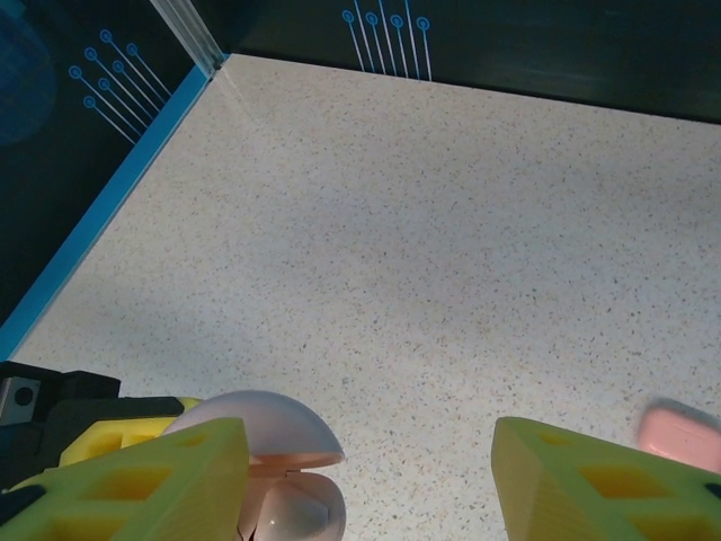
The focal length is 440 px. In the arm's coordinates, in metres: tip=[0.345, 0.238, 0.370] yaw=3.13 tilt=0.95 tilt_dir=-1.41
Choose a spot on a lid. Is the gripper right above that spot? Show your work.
Lid: at (288, 438)
Going straight down, the gripper lands at: (463, 484)
Gap right in the image ≈ -0.020 m
Gap up in the image ≈ 0.002 m
Image right, in the arm's axes = (cos(yaw), sin(yaw)) = (cos(3.13), sin(3.13)) = (-1.000, 0.012)
Image up, in the arm's axes = (-sin(yaw), cos(yaw)) = (-0.012, -1.000)
Move = gap right * image right + gap up * image up = -0.020 * (-1.000, 0.012) + 0.002 * (-0.012, -1.000) = (0.020, -0.002) m
Target = tip + move = (0.345, 0.238) + (0.020, -0.002) = (0.365, 0.236) m
Distance to move = sqrt(0.020^2 + (-0.002)^2) = 0.02010 m
Lined up (within 0.02 m)? 0.02010 >= 0.02, so no
